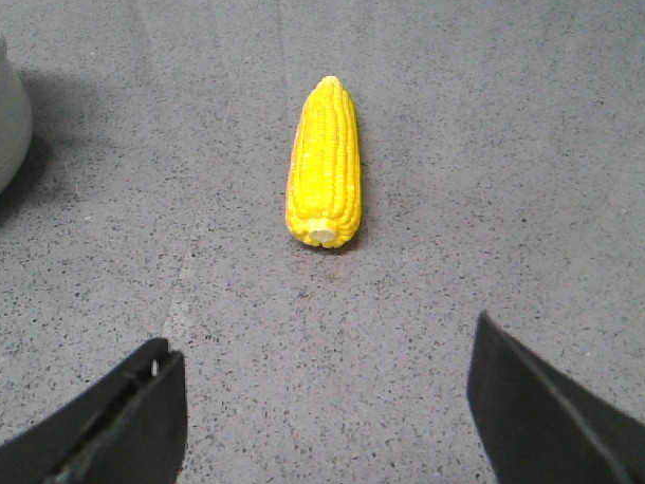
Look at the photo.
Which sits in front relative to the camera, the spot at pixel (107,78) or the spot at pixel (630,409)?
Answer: The spot at pixel (630,409).
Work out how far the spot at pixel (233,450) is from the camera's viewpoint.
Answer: 27.4 centimeters.
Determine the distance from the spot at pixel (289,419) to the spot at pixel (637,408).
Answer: 18.8 centimeters.
